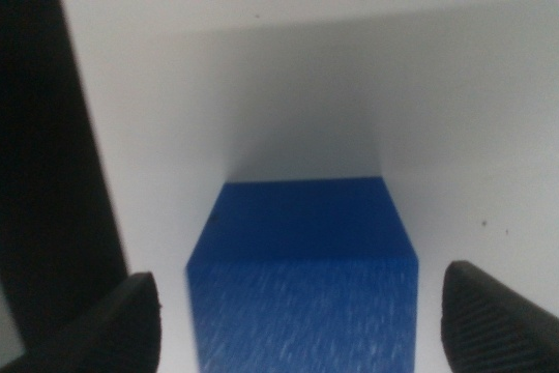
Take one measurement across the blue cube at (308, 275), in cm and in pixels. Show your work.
Real size ≈ 4.7 cm
Edges: (187, 275), (416, 275)
Size in pixels = 416 - 187 = 229 px
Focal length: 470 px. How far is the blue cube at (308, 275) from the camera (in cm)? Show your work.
Depth = focal length * real size / size in pixels = 470 * 4.7 / 229 = 9.6 cm
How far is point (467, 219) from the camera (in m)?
0.14
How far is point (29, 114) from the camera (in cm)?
13.4
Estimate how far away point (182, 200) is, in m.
0.14
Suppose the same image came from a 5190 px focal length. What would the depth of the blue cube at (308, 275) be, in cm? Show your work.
Depth = focal length * real size / size in pixels = 5190 * 4.7 / 229 = 106.5 cm
